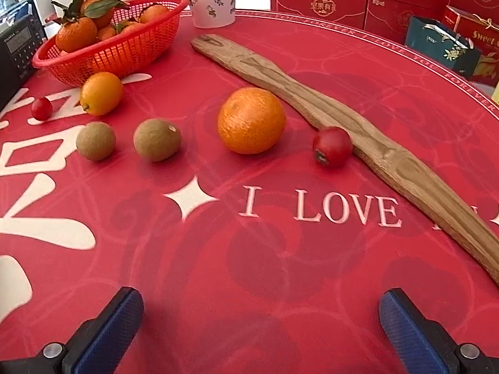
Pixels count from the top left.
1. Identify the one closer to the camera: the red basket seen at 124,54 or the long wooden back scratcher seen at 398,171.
That would be the long wooden back scratcher.
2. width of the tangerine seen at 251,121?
Something like 3.5cm.
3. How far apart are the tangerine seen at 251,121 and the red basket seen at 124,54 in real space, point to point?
They're about 14.8cm apart.
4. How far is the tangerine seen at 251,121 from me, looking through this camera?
It's 13.8cm away.
